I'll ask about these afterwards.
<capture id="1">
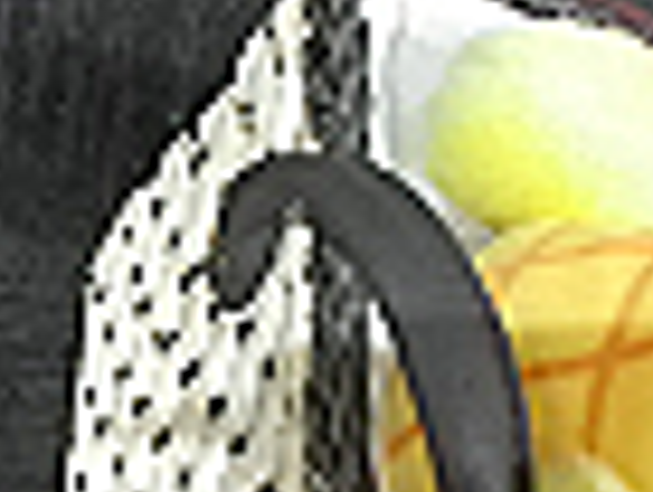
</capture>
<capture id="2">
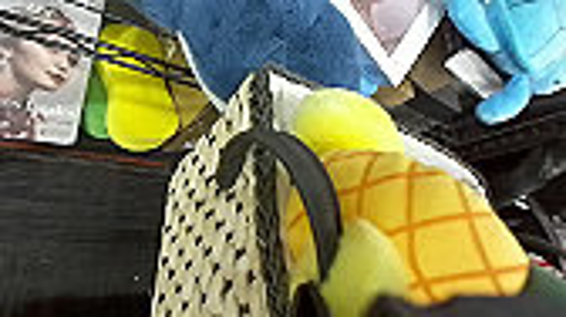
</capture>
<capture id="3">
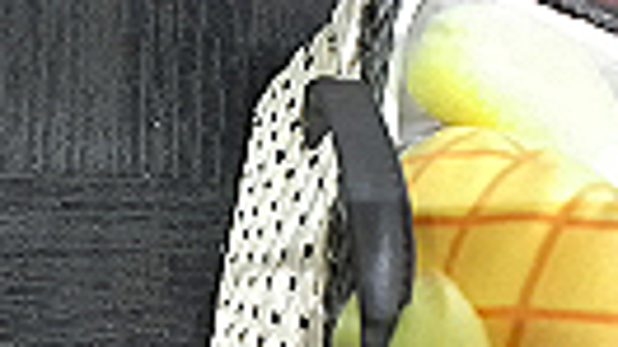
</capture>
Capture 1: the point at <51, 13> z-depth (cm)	43.4
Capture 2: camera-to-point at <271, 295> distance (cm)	12.3
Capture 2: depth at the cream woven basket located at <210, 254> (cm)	15.1
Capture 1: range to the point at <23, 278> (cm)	41.3
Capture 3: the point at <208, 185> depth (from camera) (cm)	30.3
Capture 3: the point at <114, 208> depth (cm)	27.4
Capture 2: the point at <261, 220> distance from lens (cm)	13.3
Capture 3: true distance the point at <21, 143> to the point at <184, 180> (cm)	10.2
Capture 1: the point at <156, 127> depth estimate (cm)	45.8
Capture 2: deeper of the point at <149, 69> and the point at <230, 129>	point at <149, 69>
